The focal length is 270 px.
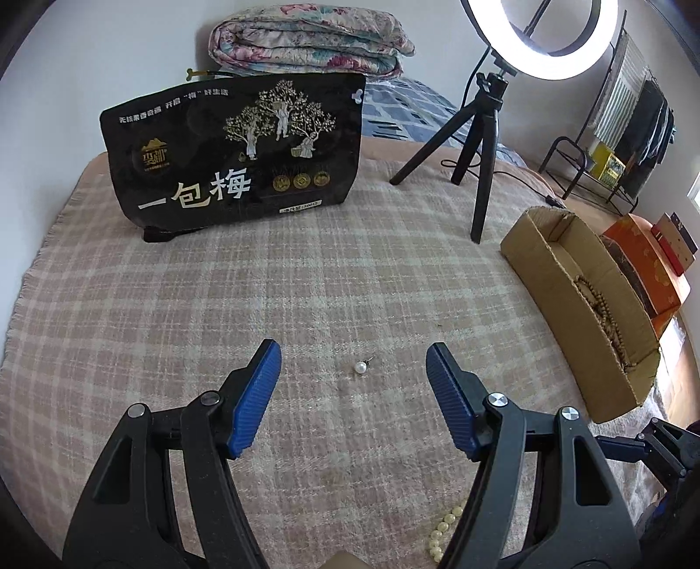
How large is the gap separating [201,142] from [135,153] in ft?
0.20

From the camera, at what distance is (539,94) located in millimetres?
1225

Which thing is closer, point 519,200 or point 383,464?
point 383,464

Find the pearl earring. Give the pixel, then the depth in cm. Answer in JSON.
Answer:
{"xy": [360, 365], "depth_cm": 18.1}

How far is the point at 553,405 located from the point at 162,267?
38.3cm

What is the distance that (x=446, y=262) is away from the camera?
264 millimetres

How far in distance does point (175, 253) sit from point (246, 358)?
128mm

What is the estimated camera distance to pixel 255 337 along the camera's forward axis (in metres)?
0.18

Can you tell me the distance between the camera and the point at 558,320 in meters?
0.22

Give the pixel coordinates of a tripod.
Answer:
(476, 145)

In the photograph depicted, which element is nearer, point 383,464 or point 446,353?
point 446,353

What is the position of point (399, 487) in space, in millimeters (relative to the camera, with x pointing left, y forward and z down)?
(-31, 132, 136)

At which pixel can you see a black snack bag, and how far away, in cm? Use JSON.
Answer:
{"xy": [236, 153], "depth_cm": 20.0}

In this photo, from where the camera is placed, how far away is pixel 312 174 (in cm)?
24.2

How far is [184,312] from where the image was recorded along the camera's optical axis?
18.1 cm

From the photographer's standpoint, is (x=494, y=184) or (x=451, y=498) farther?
(x=494, y=184)

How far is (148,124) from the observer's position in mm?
141

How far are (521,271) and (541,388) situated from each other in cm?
13.5

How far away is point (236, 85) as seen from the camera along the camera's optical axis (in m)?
0.15

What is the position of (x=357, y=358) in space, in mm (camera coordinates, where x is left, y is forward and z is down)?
(-4, 187, 59)
